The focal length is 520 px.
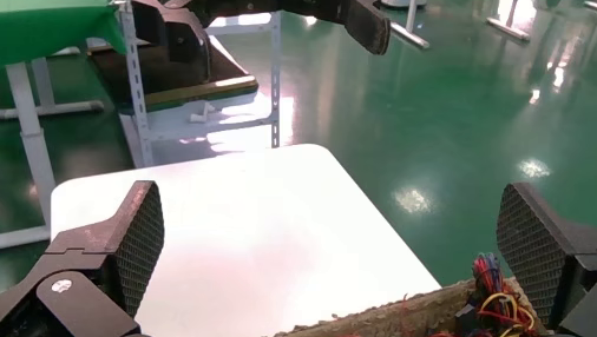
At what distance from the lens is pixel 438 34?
357.9cm

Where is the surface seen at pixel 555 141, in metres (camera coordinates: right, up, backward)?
(1.203, 0.125, -2.407)

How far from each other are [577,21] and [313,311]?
12.678 feet

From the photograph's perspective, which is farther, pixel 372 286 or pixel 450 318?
pixel 372 286

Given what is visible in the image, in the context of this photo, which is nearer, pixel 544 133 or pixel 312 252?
pixel 312 252

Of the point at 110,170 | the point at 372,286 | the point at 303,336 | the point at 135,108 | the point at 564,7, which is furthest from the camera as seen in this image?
the point at 564,7

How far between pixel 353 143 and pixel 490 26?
1912 millimetres

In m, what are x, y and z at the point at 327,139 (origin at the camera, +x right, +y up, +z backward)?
(0.137, 0.138, -2.456)

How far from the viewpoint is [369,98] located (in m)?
2.787

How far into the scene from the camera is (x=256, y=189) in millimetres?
989

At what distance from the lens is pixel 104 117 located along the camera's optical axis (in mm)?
2430

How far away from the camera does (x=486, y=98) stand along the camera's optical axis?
277.0 cm

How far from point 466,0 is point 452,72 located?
1.492 m

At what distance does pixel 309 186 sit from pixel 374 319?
58.8 centimetres

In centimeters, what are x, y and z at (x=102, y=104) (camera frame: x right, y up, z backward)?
(-95.4, 31.3, -248.8)

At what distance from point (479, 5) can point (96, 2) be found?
358.3 cm

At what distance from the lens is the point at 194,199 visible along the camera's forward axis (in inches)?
37.94

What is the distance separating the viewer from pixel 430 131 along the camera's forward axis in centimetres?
249.9

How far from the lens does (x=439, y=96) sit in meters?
2.812

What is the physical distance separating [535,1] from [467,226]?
3037mm

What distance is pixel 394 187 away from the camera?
2129 mm

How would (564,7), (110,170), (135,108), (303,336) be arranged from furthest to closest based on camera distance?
(564,7)
(110,170)
(135,108)
(303,336)

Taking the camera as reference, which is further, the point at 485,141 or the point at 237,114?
the point at 485,141
